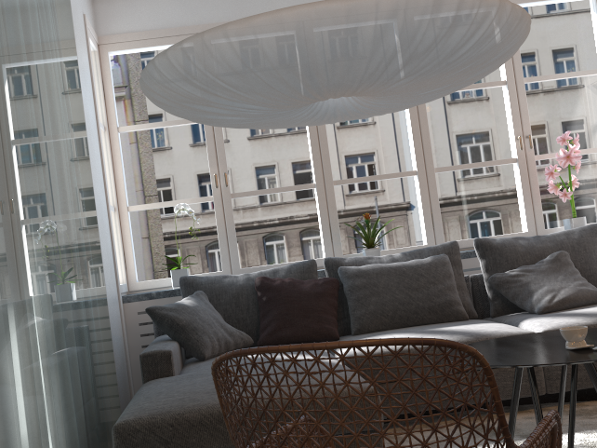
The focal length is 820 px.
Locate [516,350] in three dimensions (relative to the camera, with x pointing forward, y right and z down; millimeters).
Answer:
(2972, 777, 452)

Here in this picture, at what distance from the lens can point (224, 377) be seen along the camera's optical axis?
1.90 m

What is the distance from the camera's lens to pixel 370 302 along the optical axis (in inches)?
182

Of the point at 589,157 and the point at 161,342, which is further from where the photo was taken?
the point at 589,157

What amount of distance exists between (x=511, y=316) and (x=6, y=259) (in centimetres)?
304

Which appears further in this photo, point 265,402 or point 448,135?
point 448,135

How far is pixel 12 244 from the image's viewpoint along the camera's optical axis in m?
2.56

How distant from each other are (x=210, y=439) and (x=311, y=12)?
58.6 inches

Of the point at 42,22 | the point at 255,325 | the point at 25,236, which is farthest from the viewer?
the point at 255,325

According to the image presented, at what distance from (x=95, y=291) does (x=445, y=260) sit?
6.62 feet

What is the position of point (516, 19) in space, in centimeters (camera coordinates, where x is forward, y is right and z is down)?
(279, 72, -68)

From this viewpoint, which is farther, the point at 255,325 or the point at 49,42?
the point at 255,325

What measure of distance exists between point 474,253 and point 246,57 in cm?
304

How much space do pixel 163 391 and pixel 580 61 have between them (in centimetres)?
5371

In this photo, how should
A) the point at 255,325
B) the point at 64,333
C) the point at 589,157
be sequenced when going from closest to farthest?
the point at 64,333, the point at 255,325, the point at 589,157

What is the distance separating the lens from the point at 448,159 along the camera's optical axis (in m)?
55.3

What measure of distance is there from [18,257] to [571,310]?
2989 mm

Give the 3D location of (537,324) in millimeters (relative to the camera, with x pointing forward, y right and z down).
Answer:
(4189, 1201, 506)

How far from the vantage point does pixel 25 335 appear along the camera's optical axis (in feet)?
8.43

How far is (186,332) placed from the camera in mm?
4274

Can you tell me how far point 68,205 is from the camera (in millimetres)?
3615

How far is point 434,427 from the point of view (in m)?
1.67

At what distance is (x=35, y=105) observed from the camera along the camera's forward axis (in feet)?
10.5
